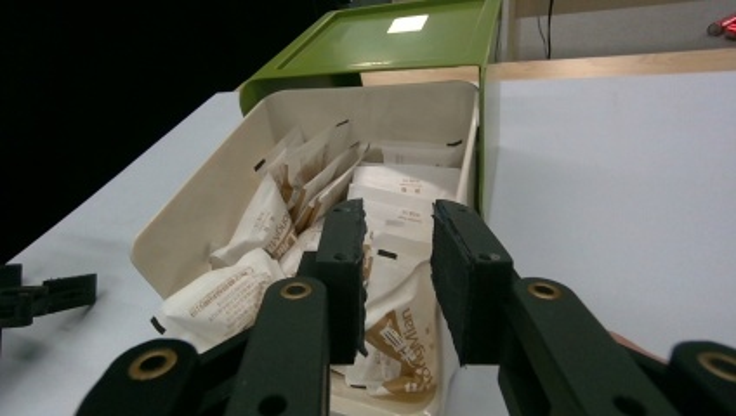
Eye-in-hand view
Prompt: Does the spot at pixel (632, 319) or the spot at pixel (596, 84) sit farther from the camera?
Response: spot at pixel (596, 84)

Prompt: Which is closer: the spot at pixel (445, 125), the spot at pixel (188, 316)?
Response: spot at pixel (188, 316)

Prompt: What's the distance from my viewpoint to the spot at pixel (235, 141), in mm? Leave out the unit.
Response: 213

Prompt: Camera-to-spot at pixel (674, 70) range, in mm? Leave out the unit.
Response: 396

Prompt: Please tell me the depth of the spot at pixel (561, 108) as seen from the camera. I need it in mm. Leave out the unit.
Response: 359

